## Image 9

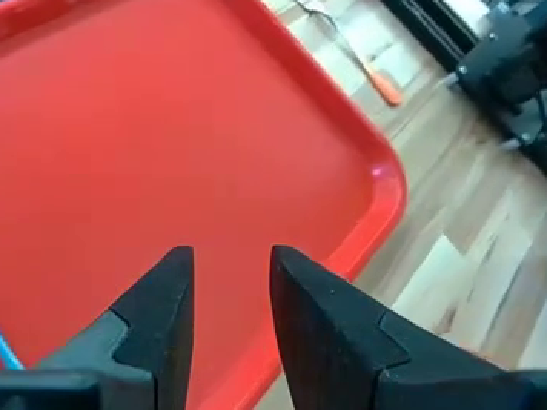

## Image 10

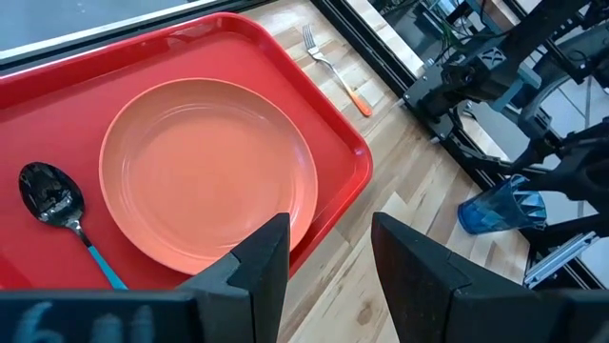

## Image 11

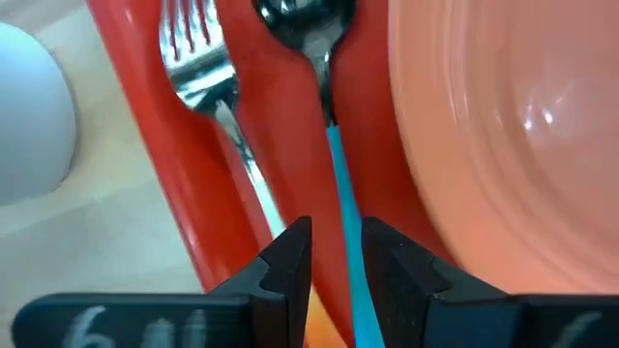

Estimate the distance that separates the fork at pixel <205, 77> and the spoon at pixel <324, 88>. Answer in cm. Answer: 4.7
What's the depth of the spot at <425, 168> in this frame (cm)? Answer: 10.5
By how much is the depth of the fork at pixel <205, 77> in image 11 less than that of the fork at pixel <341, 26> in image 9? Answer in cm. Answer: 46.8
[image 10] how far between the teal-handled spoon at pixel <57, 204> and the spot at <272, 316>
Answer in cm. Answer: 30.6
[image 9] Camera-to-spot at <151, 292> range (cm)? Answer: 7.9
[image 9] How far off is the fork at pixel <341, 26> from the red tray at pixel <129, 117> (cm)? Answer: 30.2
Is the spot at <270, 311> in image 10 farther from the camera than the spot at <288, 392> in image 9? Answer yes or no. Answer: No
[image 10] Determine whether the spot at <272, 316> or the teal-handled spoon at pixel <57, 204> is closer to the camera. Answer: spot at <272, 316>
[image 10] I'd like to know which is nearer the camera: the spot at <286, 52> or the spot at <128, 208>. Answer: spot at <128, 208>
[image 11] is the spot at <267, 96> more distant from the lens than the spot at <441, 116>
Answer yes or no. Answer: Yes
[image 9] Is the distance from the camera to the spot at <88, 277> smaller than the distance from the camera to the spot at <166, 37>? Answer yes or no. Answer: Yes
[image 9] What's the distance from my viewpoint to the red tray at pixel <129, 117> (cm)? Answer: 40.5
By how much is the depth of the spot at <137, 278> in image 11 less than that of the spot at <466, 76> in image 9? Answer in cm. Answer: 46.5
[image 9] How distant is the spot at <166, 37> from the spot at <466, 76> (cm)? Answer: 37.5
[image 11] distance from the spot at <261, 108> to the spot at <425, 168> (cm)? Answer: 7.5
